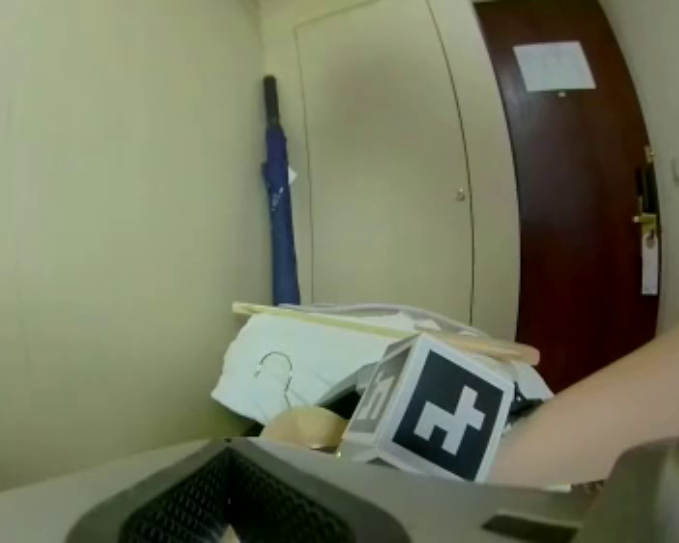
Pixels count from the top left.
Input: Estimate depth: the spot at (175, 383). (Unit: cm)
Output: 39.9
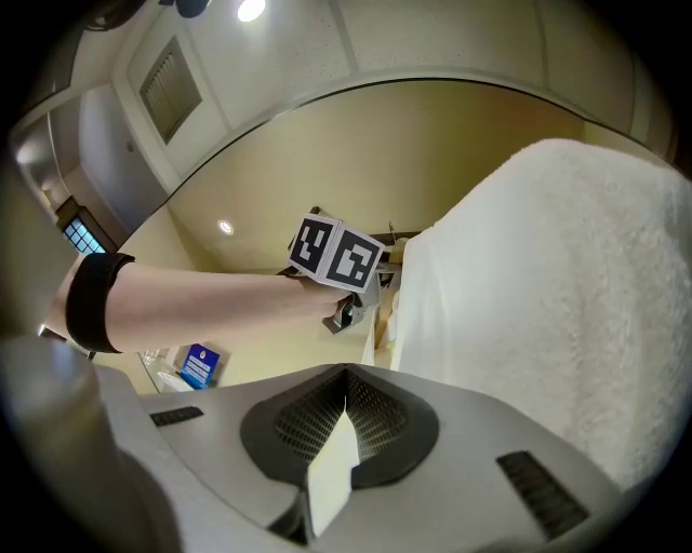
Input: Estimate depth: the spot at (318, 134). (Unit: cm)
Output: 32.7
